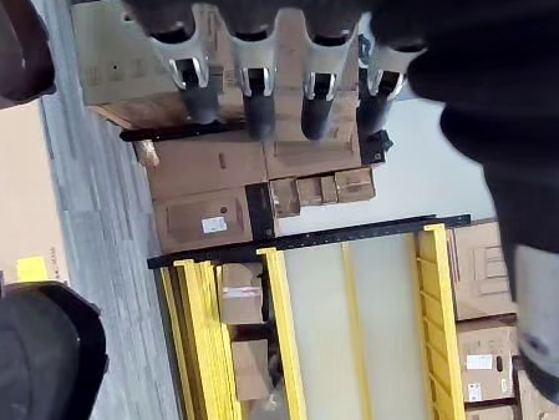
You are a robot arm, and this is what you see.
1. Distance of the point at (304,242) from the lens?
1.57m
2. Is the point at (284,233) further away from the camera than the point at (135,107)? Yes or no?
Yes
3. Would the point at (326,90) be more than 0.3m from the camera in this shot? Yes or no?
No
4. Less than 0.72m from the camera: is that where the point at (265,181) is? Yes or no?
No
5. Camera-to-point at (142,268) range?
1.48m
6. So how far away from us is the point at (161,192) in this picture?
1.67m
